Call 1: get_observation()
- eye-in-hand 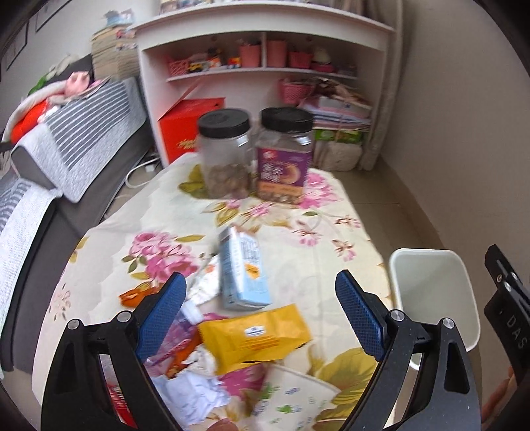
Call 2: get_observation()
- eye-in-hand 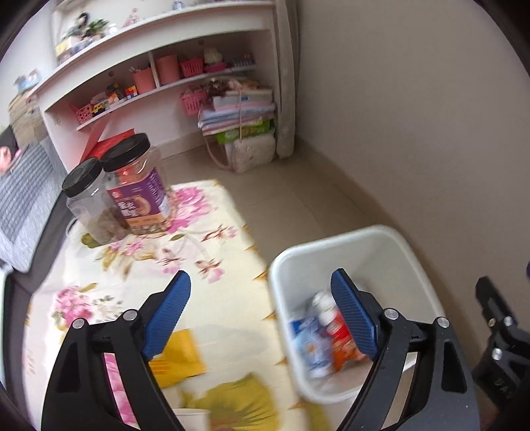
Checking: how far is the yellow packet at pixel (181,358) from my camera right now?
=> Approximately 18.6 centimeters.
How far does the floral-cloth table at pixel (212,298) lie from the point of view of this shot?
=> Approximately 25.6 centimeters.
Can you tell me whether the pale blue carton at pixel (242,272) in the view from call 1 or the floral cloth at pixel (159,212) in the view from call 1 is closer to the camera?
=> The pale blue carton.
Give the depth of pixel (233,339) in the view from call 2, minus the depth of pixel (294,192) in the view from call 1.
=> -15.8 centimeters.
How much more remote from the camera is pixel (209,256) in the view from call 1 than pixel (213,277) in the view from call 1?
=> Approximately 5.2 centimeters.
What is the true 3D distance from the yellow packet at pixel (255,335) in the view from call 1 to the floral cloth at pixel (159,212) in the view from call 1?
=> Approximately 31.2 centimeters.
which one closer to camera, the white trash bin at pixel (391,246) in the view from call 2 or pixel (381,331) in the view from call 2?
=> Pixel (381,331) in the view from call 2.
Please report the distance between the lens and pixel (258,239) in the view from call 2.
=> Approximately 65.3 centimeters.
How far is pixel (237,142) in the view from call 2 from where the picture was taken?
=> Approximately 79.9 centimeters.
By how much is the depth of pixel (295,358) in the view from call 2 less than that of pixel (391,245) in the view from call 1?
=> 44.5 centimeters.
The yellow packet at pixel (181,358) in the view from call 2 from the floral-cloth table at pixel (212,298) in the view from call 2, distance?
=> Approximately 9.5 centimeters.
